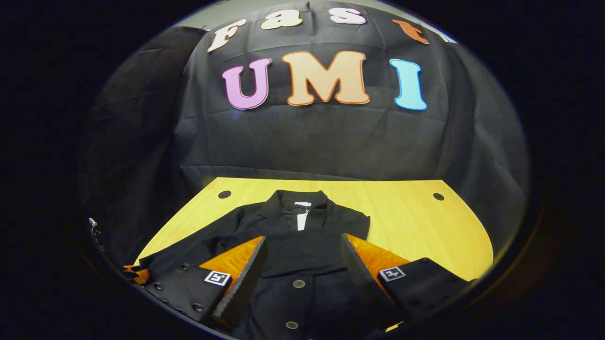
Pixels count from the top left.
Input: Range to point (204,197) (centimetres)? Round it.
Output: approximately 54 cm
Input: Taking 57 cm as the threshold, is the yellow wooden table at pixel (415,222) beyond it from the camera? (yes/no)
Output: no
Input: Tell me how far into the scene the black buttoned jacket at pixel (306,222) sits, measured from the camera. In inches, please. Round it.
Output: approximately 16 in
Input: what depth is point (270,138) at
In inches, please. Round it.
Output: approximately 29 in
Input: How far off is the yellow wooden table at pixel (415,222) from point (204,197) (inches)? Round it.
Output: approximately 30 in
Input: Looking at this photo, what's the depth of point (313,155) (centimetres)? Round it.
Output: approximately 73 cm
